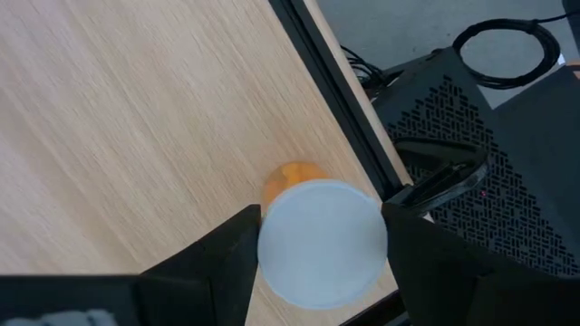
Work out how far the gripper fingertips are from the white cap @ (322,239).
=> 1.3 centimeters
